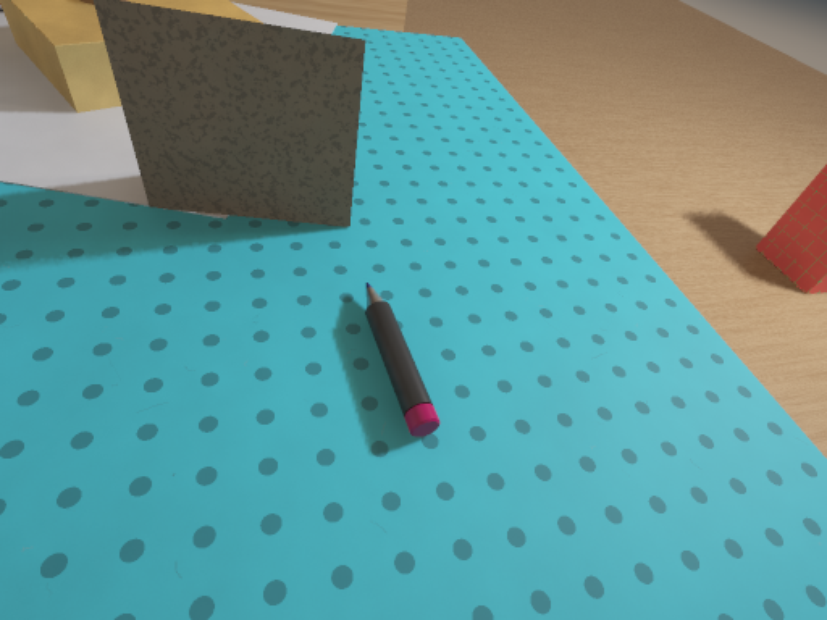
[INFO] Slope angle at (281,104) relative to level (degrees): 90
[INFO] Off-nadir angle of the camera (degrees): 45
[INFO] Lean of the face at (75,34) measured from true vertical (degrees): 90
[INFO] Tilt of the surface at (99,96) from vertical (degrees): 0
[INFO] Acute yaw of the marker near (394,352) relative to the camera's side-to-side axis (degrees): 70
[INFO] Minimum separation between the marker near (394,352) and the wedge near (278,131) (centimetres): 6
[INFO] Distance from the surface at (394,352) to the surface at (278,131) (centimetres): 15
